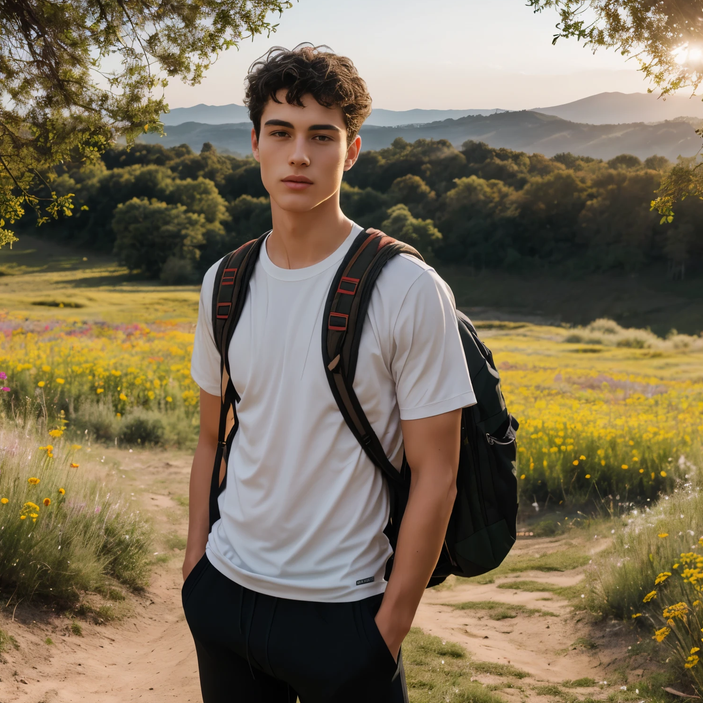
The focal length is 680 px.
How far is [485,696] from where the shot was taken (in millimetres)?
3463

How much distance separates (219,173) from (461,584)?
6963 centimetres

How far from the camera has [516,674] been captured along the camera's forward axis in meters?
3.87

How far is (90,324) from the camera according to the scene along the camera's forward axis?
61.9 feet

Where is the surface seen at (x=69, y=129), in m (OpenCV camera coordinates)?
(-2.43, -1.91, 5.87)

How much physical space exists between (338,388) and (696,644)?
273cm

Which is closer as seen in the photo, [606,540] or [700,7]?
[700,7]

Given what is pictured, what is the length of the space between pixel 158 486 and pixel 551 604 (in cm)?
408

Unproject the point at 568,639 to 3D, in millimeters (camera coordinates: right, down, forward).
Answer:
(1403, 1859, 4416)

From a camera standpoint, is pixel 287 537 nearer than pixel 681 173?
Yes

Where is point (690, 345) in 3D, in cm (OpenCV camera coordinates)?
(1644, -31, 3314)

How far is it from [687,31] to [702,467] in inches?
135

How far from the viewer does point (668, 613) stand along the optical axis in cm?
309

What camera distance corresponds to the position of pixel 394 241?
1.74 meters

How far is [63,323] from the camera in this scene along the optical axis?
18.1m

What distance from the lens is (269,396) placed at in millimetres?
1729

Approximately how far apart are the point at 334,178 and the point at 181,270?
186 ft

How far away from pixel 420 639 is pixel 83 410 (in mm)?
5907

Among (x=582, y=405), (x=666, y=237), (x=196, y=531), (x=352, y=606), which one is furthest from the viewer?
(x=666, y=237)

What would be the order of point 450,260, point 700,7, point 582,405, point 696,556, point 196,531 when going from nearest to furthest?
point 196,531 < point 696,556 < point 700,7 < point 582,405 < point 450,260

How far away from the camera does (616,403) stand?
11604mm

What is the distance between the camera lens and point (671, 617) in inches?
132

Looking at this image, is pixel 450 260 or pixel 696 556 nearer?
pixel 696 556
